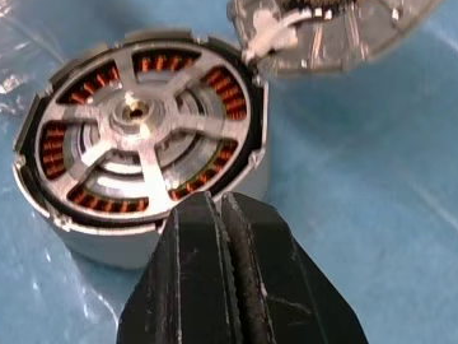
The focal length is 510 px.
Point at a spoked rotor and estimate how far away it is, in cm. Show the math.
Location: (129, 129)
Endpoints: (35, 208), (257, 74)
Size in pixels = √((257 − 35)² + (208 − 74)²) = 259 px
Actual size ≈ 9.0 cm
Depth = focal length × actual size ÷ size in pixels = 510 × 9.0 ÷ 259 = 17.7 cm
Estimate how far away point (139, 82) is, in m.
0.19
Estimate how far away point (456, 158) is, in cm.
18.8
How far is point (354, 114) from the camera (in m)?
0.21
